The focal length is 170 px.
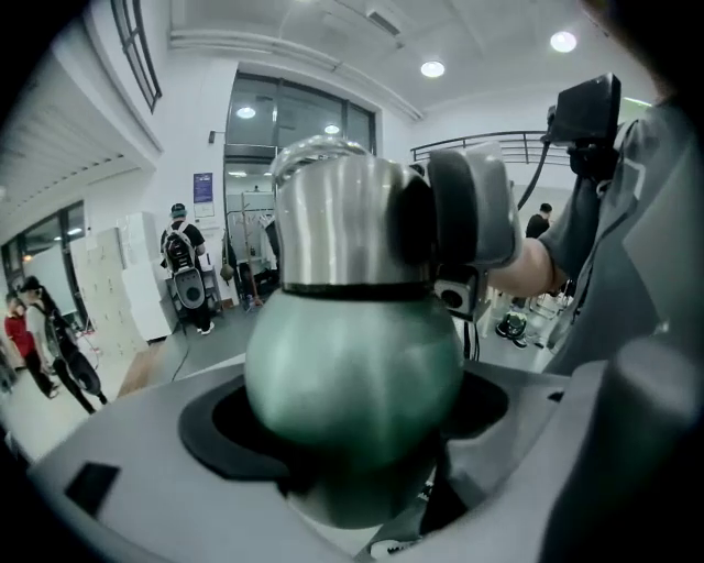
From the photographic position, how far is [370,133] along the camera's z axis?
3.778 m

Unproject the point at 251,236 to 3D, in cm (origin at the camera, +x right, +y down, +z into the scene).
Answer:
(-165.2, -69.7, 251.4)

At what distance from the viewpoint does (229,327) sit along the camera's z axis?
6.395 feet

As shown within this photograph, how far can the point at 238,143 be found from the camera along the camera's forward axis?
2099 mm

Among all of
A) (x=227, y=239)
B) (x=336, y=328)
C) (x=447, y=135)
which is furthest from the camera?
(x=447, y=135)

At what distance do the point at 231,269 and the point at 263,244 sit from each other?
0.663 meters

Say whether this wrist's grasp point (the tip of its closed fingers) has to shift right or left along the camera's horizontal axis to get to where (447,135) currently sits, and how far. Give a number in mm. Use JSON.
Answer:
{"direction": "right", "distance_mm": 2696}

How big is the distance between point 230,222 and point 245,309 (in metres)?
1.454

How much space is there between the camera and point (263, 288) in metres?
2.703

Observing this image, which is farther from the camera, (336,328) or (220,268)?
(220,268)

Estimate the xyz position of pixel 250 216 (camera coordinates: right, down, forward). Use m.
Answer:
(-1.640, -1.029, 2.411)

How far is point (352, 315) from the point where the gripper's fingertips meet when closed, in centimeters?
5.9

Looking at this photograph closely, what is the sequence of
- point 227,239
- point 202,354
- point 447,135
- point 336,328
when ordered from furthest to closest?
point 447,135 → point 227,239 → point 202,354 → point 336,328

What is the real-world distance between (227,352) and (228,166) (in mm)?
2914

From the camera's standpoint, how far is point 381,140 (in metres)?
3.654

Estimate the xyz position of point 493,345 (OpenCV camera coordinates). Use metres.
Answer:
(1.707, 0.806, 1.543)

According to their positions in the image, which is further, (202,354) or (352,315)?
(202,354)

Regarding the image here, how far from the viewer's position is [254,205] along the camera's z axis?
2.599m

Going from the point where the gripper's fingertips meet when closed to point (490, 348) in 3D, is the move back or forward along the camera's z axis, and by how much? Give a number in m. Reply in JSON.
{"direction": "forward", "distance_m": 1.412}

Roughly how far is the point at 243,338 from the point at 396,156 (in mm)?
5403

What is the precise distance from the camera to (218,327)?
6.319 ft

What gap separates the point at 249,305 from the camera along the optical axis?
238.8 centimetres

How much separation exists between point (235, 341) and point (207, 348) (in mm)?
367

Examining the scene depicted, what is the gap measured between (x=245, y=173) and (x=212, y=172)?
635mm

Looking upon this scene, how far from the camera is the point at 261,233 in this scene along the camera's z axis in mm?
2543

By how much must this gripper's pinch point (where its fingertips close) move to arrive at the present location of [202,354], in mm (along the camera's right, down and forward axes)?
(-1650, 801, 1293)
